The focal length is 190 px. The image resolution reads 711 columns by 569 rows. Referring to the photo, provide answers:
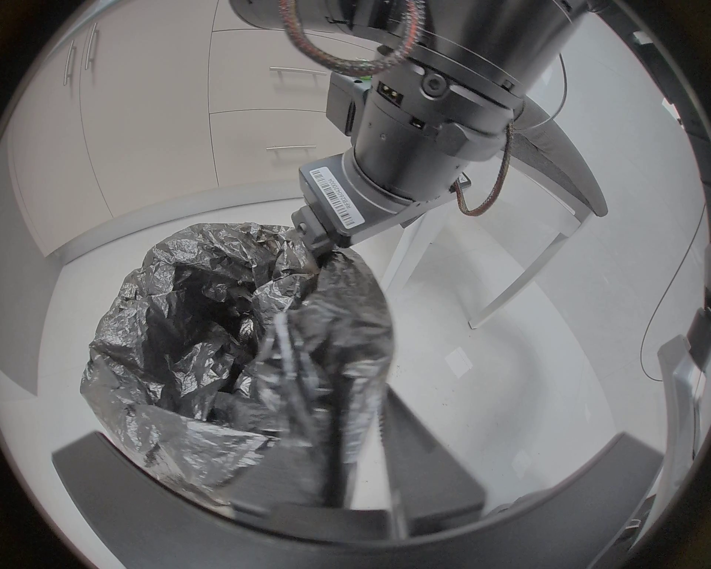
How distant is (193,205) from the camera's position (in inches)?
19.80

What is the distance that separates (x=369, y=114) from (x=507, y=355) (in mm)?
684

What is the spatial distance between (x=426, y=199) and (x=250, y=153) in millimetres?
603

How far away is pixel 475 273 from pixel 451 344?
373 millimetres

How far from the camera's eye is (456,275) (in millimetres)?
635

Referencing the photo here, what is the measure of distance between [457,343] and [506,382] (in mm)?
202

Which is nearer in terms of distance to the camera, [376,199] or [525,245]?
[376,199]

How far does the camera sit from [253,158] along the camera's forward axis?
466mm

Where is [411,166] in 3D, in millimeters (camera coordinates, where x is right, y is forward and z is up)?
(23, 70, 49)

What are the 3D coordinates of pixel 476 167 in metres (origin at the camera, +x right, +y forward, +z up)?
(0.704, 0.881, 0.679)

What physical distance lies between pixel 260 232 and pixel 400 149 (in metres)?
0.154

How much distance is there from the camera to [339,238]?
0.091 meters

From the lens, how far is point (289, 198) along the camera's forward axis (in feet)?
2.287

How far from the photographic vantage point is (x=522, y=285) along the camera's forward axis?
1.178 ft

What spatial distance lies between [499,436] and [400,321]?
0.403 metres

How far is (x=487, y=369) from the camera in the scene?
430mm

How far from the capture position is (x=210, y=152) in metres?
0.384

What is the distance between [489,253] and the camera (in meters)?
0.812

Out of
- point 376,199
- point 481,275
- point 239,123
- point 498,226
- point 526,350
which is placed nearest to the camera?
point 376,199

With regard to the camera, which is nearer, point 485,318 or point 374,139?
point 374,139

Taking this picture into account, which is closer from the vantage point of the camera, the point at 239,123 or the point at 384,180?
the point at 384,180

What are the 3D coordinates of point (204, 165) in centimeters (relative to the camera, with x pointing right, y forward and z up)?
(-42.9, 40.1, 34.1)

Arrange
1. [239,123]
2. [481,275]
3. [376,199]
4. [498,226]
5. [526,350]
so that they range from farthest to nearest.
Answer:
[498,226] > [481,275] > [526,350] > [239,123] > [376,199]
